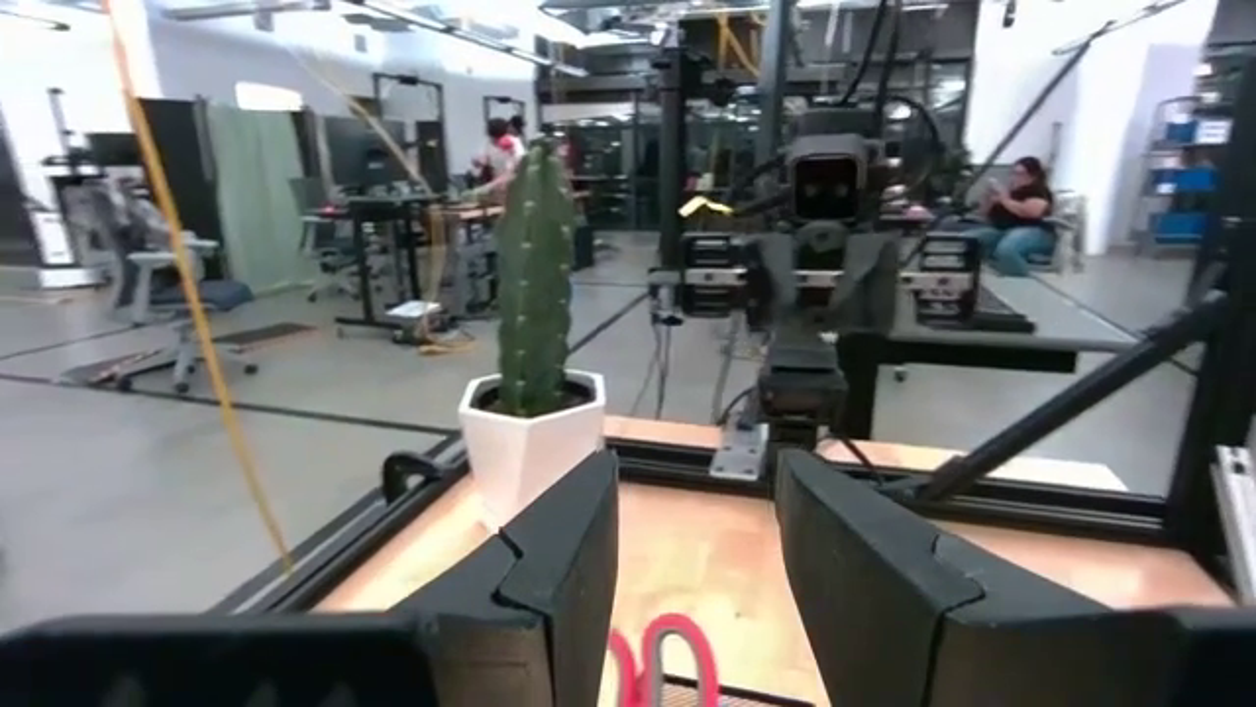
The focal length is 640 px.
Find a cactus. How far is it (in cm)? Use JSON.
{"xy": [534, 228], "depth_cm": 55.2}
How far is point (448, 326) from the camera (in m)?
5.256
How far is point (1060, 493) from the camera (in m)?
0.677
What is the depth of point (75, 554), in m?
2.200
